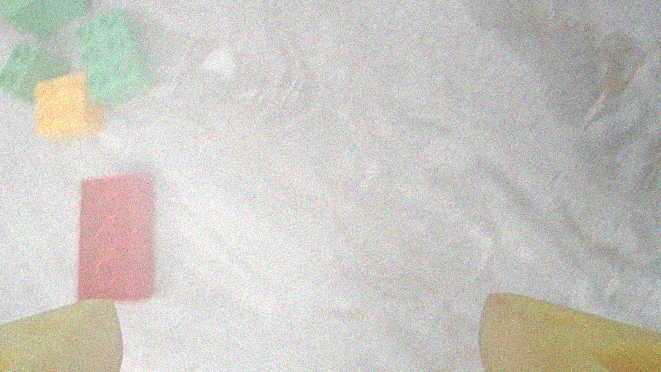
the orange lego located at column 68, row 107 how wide 1.3 inches.
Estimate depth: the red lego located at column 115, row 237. 10.1 inches.
